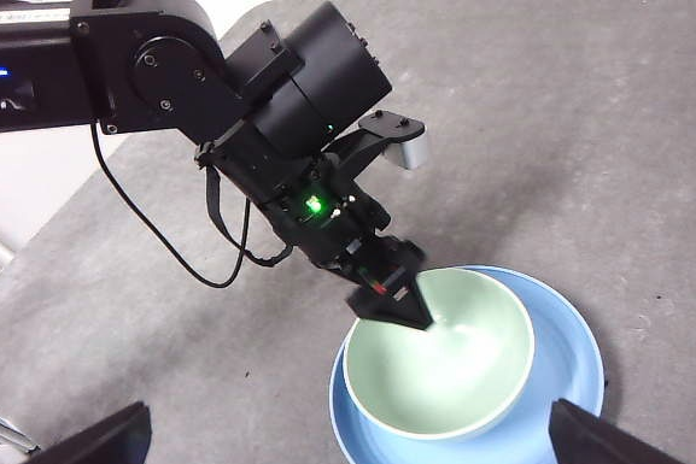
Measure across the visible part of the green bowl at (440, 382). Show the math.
Real size ~ 13.3 cm
Opposite edges: (366, 415), (520, 302)
Size in the image = sqrt((520 - 366)**2 + (415 - 302)**2) = 191 px
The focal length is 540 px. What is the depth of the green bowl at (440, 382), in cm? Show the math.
Distance = focal length * real size / size in the image = 540 * 13.3 / 191 = 37.6 cm
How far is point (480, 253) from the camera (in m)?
0.486
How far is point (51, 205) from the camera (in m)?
1.419
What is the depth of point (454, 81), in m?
0.646
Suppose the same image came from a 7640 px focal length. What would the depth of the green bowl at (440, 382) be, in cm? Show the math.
Distance = focal length * real size / size in the image = 7640 * 13.3 / 191 = 532.0 cm
